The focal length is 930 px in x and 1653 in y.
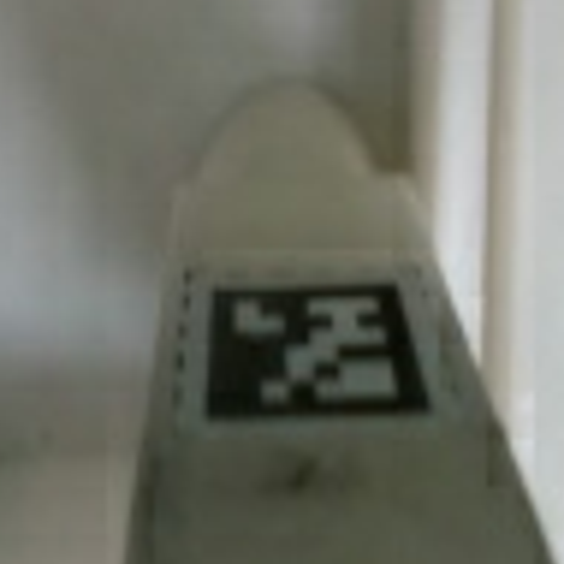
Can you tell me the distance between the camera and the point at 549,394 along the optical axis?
0.425 feet

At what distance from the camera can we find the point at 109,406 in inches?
6.08

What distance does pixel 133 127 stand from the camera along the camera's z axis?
0.146m

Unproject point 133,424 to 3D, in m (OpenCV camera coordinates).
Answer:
(-0.025, 0.013, 0.155)

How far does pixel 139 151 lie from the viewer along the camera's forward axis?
147 millimetres

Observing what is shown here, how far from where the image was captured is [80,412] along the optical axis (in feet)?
0.507

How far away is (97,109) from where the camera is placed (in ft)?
0.477

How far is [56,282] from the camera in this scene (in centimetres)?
15.1

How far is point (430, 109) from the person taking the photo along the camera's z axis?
0.436ft

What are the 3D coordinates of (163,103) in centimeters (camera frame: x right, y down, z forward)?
(-1.9, -1.6, 14.6)

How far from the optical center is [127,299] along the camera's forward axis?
0.151 meters

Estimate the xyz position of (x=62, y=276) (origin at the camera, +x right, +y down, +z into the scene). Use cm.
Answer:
(-3.5, -0.1, 15.0)
